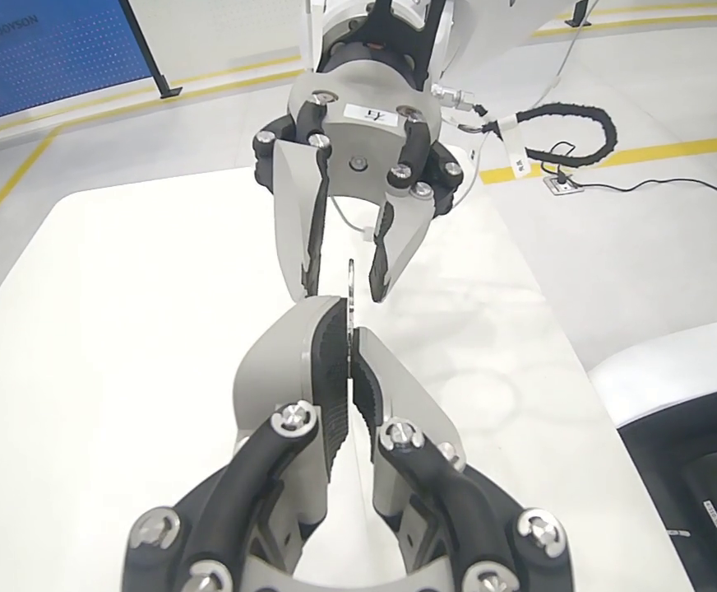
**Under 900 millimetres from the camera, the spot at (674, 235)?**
Nope.

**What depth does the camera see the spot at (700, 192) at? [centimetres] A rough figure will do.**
149 centimetres.

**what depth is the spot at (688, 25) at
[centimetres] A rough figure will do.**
272 centimetres.

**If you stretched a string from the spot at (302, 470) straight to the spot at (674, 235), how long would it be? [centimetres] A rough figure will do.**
171 centimetres.

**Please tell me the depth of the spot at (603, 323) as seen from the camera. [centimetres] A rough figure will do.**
115 centimetres.

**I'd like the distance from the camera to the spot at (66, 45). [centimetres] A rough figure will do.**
265 centimetres.

